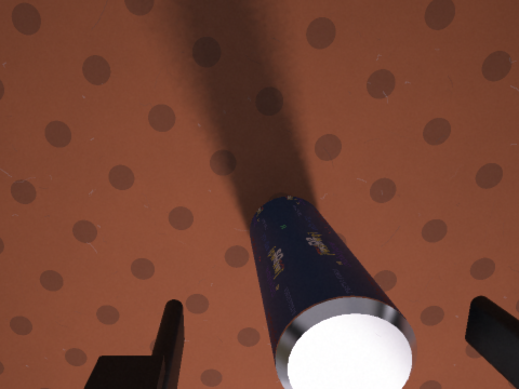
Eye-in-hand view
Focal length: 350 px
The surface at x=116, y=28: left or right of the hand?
left
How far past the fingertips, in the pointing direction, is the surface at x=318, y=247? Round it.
approx. 4 centimeters
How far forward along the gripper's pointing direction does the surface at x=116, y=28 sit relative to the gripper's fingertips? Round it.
approx. 13 centimeters
